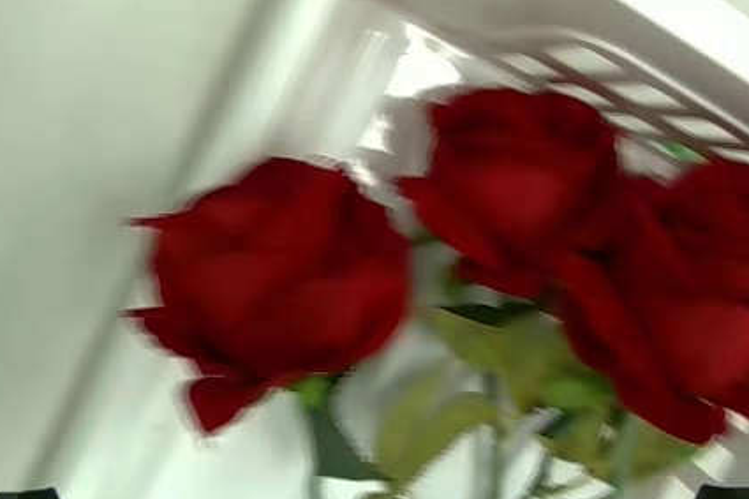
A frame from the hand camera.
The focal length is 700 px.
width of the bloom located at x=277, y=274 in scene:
7.4 cm
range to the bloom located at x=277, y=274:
18.7 cm
